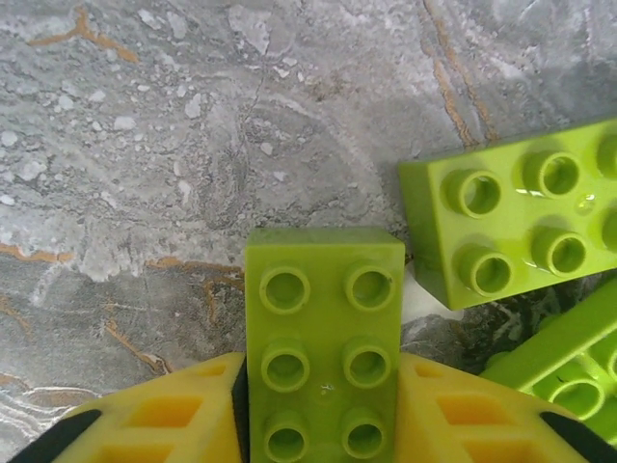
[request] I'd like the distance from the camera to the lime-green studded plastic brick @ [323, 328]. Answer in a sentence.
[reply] The depth of the lime-green studded plastic brick @ [323, 328] is 0.077 m.
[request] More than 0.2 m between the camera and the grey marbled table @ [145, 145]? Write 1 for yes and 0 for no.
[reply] 0
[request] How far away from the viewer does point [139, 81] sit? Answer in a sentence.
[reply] Point [139, 81] is at a depth of 0.082 m.
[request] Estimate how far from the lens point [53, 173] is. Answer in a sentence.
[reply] The estimated depth of point [53, 173] from the camera is 0.083 m.
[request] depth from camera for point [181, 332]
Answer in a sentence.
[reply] The distance between the lens and point [181, 332] is 0.093 m.
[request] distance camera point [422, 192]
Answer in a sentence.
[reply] The picture puts point [422, 192] at a depth of 0.079 m.
